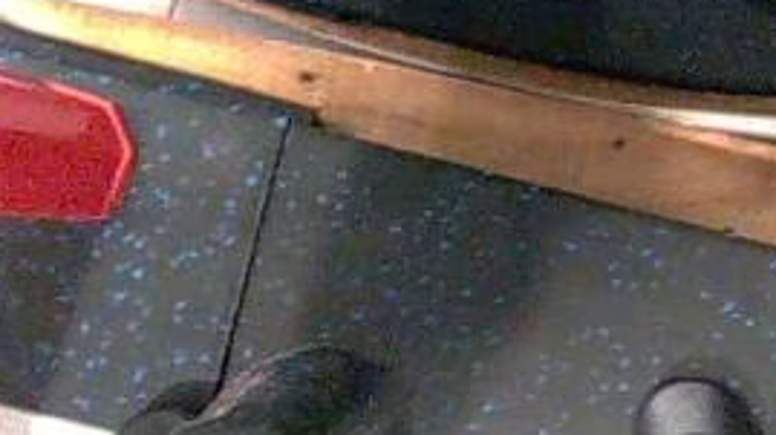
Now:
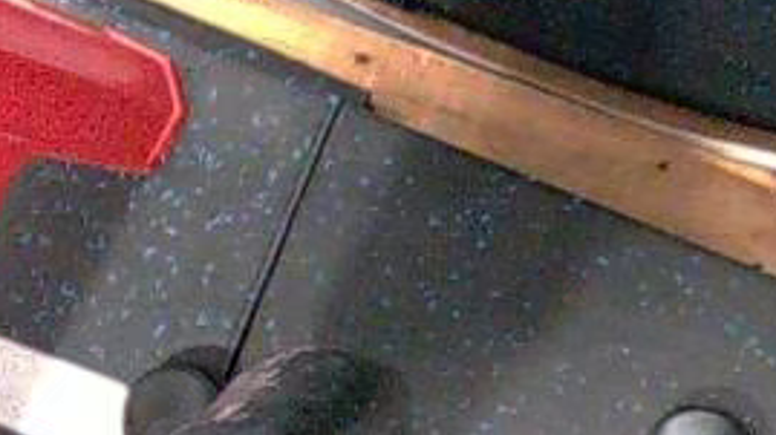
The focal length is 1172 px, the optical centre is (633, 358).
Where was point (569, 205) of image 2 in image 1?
[528, 195]
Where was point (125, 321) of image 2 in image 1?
[104, 369]
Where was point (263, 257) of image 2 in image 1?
[233, 287]
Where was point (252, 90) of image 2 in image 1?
[199, 123]
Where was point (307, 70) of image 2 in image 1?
[252, 96]
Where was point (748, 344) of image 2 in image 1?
[725, 309]
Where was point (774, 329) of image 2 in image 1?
[750, 291]
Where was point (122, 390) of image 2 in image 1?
out of view
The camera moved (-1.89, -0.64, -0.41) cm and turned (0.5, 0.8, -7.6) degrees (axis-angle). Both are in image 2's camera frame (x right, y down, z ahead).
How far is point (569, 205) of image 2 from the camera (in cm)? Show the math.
In image 1: (528, 195)
Lens distortion: small
Without the rotation = (528, 195) rotated by (-0.5, -0.8, 7.6) degrees = (533, 192)
Shift in x = 533 - 569 = -36 px
Pixels from centre = 533 - 633 = -100 px
Depth = (focal length * move right - pixels from centre * move ahead) / shift = (1172 * (-1.89) - (-100) * (-0.41)) / (-36) = (-2215.08 - 41) / (-36) = -2256.08 / (-36) = 62.7 cm
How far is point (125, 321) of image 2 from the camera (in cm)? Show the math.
In image 1: (104, 369)
Lens distortion: small
Without the rotation = (104, 369) rotated by (-0.5, -0.8, 7.6) degrees = (87, 308)
Shift in x = 87 - 125 = -38 px
Pixels from centre = 87 - 633 = -546 px
Depth = (focal length * move right - pixels from centre * move ahead) / shift = (1172 * (-1.89) - (-546) * (-0.41)) / (-38) = (-2215.08 - 223.86) / (-38) = -2438.94 / (-38) = 64.2 cm
